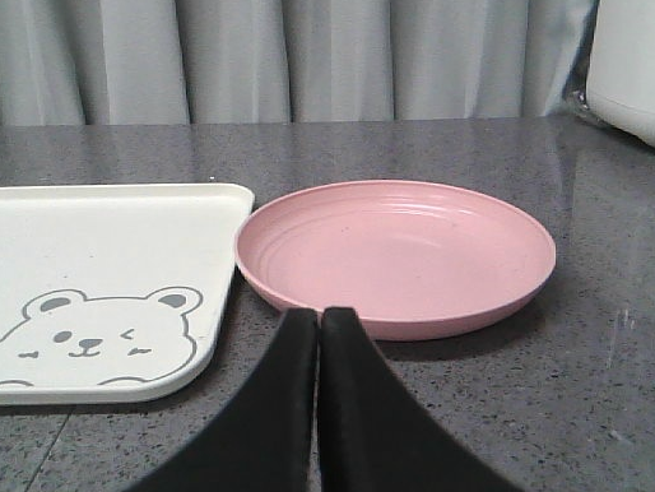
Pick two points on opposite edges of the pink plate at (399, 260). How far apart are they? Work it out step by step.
Physical span ≈ 18.4 cm
Opposite edges: (237, 260), (554, 260)
Span in the image = 554 − 237 = 317 px
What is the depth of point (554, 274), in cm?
40.3
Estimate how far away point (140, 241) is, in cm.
45.1
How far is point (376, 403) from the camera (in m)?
0.083
